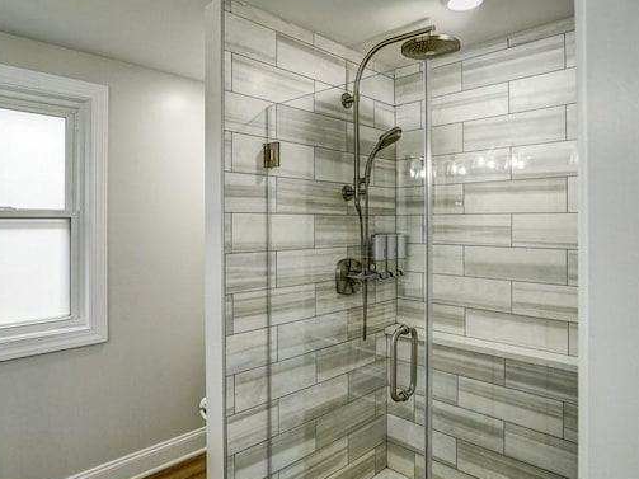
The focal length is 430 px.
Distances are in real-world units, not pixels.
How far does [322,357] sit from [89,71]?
69.5 inches

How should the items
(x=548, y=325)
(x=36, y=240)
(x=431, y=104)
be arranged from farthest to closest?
(x=36, y=240)
(x=431, y=104)
(x=548, y=325)

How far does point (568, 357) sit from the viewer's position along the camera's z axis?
931 millimetres

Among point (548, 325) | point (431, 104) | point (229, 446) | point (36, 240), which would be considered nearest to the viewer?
point (548, 325)

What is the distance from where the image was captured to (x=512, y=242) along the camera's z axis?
1.16 metres

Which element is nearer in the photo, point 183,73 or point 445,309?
point 445,309

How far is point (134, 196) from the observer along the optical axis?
2257mm

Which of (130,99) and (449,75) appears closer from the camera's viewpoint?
(449,75)

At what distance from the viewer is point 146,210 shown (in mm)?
2308

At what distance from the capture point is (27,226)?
2.03 metres

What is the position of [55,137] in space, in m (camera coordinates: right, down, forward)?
(-1.29, -0.50, 2.10)

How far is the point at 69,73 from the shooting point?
2.04m

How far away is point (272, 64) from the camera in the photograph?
1709 millimetres

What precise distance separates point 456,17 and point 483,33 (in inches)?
7.8

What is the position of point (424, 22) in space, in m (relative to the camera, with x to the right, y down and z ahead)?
(0.43, -0.88, 1.79)

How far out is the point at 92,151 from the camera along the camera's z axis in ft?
6.95

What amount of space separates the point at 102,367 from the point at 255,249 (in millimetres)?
1170

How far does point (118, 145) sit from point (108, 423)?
4.67ft

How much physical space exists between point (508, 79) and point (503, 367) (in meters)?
0.78

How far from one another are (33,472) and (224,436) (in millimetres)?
1075

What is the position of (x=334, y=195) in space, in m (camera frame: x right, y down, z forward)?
(0.05, -0.16, 1.53)

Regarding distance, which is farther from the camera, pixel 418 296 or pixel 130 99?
pixel 130 99

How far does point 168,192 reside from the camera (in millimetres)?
2393
